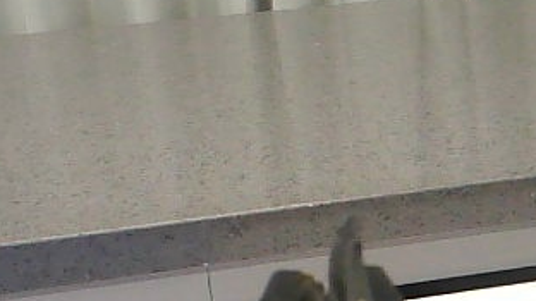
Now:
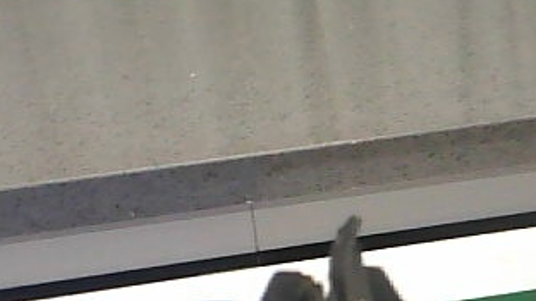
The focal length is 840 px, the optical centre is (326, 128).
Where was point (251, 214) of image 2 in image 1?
[207, 275]
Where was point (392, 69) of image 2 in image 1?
[350, 129]
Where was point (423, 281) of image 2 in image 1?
out of view
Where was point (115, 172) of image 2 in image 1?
[71, 235]
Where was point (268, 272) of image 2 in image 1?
out of view
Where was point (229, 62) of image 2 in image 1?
[189, 119]
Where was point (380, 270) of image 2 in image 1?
on the gripper
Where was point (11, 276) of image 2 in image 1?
out of view
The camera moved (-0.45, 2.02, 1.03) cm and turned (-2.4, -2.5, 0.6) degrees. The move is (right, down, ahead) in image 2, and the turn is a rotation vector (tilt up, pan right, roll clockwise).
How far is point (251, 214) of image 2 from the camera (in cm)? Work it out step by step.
In image 1: (207, 275)
Lens distortion: small
Corrected for the turn = (207, 275) rotated by (2.4, 2.5, -0.6) degrees = (246, 239)
Disparity in y = 239 - 214 = 25 px
Pixels from centre = 239 - 128 = 111 px
Depth = (focal length * move down - pixels from centre * move ahead) / disparity = (840 * 2.02 - 111 * 1.03) / 25 = (1696.8 - 114.33) / 25 = 1582.47 / 25 = 63.3 cm
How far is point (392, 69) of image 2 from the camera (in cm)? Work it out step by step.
In image 1: (350, 129)
Lens distortion: small
Corrected for the turn = (350, 129) rotated by (2.4, 2.5, -0.6) degrees = (387, 93)
Disparity in y = 93 - 69 = 24 px
Pixels from centre = 93 - 128 = -35 px
Depth = (focal length * move down - pixels from centre * move ahead) / disparity = (840 * 2.02 - (-35) * 1.03) / 24 = (1696.8 - (-36.05)) / 24 = 1732.85 / 24 = 72.2 cm
